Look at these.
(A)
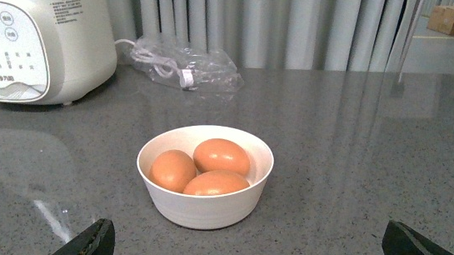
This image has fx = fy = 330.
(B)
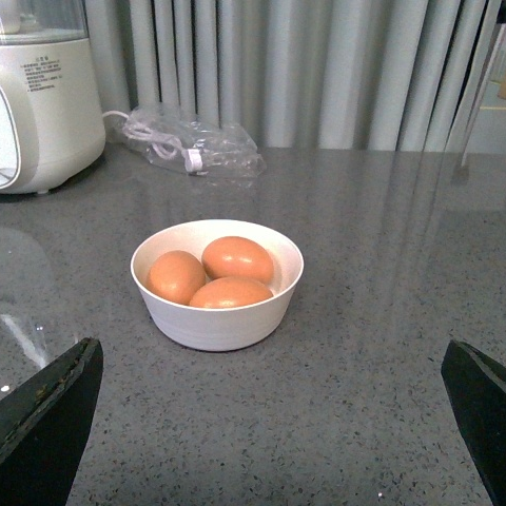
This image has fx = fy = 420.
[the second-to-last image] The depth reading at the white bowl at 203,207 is 25.0 centimeters.
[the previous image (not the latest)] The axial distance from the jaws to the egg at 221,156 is 19.1 centimeters.
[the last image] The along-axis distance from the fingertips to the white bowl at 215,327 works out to 12.3 centimeters.
